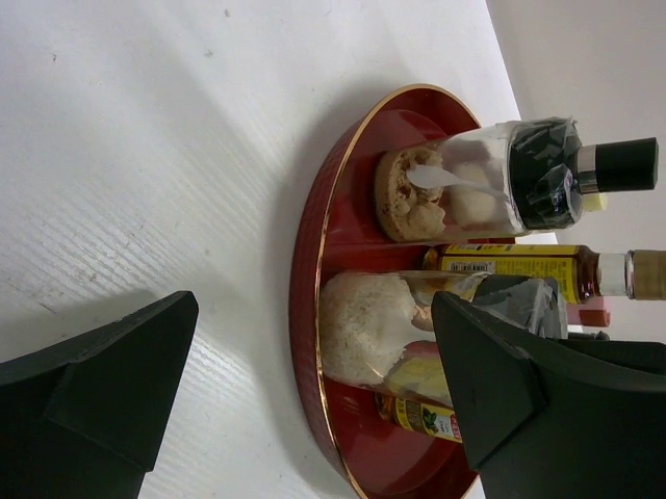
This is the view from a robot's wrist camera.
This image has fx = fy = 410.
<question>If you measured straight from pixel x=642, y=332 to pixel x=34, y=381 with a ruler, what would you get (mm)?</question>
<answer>Roughly 957 millimetres.</answer>
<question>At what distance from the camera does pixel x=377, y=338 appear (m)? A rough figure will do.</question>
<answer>Roughly 0.20 metres.</answer>
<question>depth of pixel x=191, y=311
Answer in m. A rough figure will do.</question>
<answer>Depth: 0.15 metres.</answer>
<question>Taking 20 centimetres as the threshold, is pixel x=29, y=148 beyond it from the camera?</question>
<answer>Nope.</answer>
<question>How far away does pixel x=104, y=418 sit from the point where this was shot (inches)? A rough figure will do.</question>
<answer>The camera is 4 inches from pixel x=104, y=418.</answer>
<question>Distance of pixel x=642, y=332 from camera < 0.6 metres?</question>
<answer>Nope.</answer>
